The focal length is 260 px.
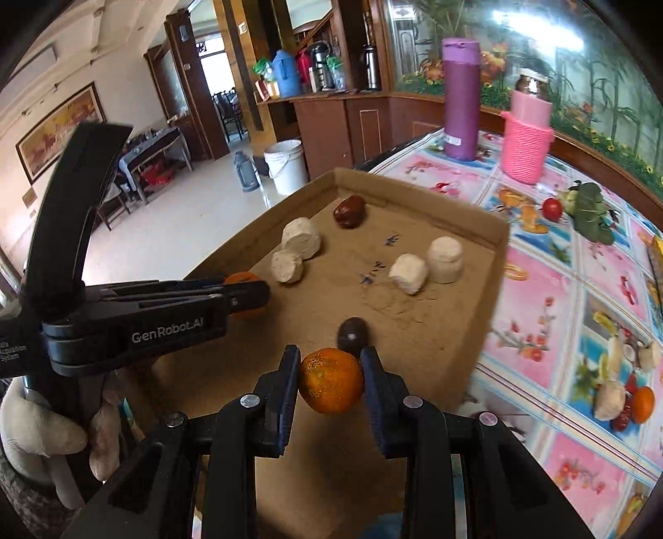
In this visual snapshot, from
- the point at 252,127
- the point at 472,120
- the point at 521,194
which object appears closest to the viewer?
the point at 521,194

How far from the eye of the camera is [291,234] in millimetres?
212

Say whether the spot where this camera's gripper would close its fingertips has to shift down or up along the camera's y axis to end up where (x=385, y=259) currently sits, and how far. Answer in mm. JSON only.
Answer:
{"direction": "up", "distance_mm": 60}

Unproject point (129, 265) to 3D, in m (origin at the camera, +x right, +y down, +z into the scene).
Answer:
(-1.742, -0.184, 1.732)

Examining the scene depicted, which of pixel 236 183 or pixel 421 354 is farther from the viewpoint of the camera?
pixel 236 183

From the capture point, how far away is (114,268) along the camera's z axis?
1.770m

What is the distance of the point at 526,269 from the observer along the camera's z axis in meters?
0.189

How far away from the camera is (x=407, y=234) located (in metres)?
0.234

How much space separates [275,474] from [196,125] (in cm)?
392.4

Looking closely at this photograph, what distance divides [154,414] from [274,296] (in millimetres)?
138

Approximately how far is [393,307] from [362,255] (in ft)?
0.200

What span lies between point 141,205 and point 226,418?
3801 mm

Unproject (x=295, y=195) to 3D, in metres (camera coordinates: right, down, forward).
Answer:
(-0.034, -0.095, 0.255)

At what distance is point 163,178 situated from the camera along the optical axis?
9.678 feet

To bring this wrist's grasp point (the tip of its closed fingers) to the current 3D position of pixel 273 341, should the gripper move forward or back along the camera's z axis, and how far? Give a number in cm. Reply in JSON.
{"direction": "forward", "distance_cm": 5.1}

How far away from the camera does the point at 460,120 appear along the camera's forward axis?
11.87 inches

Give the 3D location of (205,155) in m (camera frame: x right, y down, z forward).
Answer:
(-1.793, -1.915, 3.073)

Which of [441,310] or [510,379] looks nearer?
[510,379]

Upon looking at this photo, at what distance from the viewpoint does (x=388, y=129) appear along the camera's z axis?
4.010ft

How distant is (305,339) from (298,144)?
6.191 feet

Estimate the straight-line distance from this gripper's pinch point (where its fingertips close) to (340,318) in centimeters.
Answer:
5.8

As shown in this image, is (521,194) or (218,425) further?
(521,194)

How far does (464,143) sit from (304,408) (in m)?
0.432

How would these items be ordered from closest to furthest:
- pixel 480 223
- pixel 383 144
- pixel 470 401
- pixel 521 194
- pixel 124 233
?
pixel 470 401
pixel 480 223
pixel 521 194
pixel 383 144
pixel 124 233

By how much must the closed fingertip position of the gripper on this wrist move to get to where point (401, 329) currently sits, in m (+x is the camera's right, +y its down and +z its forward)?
(0.050, -0.006, 0.043)

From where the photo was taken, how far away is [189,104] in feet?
7.950

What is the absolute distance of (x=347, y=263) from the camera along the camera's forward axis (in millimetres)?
220
